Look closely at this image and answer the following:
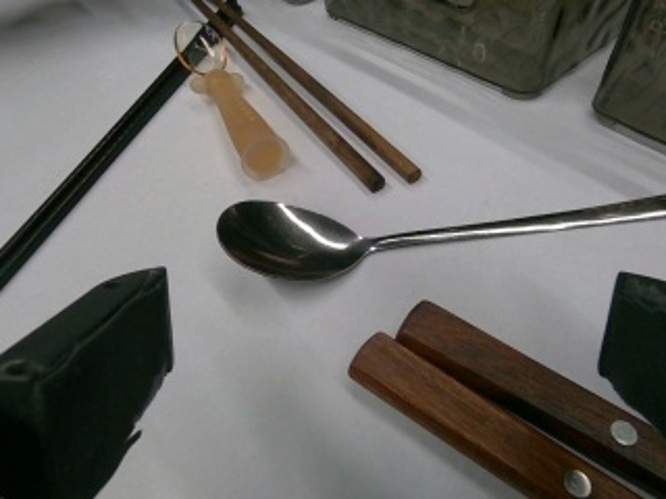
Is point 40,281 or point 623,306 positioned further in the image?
point 40,281

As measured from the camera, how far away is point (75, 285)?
0.556ft

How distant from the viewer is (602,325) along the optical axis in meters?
0.134

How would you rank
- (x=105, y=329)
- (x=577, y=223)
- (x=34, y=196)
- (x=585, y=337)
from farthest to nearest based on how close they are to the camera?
(x=34, y=196) → (x=577, y=223) → (x=585, y=337) → (x=105, y=329)

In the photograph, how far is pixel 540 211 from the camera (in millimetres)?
164

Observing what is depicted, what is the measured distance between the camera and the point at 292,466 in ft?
0.395

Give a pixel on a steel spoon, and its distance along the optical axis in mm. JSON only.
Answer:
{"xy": [294, 240], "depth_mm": 152}

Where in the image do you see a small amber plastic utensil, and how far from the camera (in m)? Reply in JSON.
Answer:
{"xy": [246, 125], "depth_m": 0.198}

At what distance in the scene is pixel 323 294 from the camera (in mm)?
153

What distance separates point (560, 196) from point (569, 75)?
0.082 meters

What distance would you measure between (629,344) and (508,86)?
0.160m

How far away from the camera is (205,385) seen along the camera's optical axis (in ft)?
0.453

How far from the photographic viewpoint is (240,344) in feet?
0.478

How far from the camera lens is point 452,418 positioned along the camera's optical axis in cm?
11.3

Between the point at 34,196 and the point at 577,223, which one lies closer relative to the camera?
the point at 577,223

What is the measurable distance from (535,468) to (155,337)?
0.295 feet

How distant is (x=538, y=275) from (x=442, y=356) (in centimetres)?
4.9

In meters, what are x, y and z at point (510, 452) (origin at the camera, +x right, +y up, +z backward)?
(0.043, -0.048, -0.107)

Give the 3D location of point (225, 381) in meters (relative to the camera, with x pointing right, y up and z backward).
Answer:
(-0.033, -0.040, -0.138)
